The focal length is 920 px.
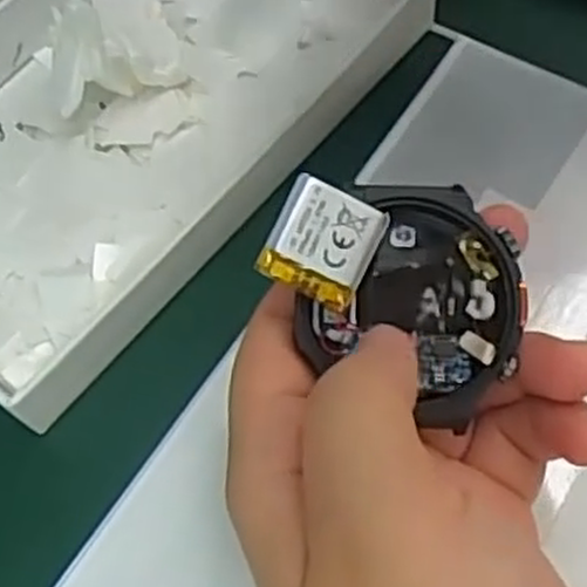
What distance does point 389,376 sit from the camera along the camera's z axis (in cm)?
17.4

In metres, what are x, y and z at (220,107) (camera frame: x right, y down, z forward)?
(-0.022, -0.057, 0.281)

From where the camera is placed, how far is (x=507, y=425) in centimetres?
20.6

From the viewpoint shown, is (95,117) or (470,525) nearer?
(470,525)

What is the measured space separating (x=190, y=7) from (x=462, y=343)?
0.527 ft

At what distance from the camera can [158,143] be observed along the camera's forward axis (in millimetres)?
275

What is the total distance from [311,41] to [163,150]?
60 mm

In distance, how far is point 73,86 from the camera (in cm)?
26.7

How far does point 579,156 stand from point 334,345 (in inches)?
4.45

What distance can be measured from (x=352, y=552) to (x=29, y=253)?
6.01 inches

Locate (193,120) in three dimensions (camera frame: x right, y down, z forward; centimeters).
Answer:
(-3.0, -5.3, 27.8)

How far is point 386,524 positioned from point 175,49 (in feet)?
0.594

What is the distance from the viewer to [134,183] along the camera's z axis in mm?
271

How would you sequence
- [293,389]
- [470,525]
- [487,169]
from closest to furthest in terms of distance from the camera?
1. [470,525]
2. [293,389]
3. [487,169]

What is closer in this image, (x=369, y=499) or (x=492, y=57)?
(x=369, y=499)

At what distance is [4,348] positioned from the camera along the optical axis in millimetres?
252

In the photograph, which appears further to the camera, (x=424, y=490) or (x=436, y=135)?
(x=436, y=135)

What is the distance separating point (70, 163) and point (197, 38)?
6.0 centimetres

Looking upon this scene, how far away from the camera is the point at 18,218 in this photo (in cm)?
26.7

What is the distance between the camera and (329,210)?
19.4 centimetres

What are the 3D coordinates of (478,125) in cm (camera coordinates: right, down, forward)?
(5.6, -5.1, 27.8)

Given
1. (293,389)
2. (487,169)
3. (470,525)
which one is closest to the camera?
(470,525)

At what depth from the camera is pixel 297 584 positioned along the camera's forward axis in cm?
16.0
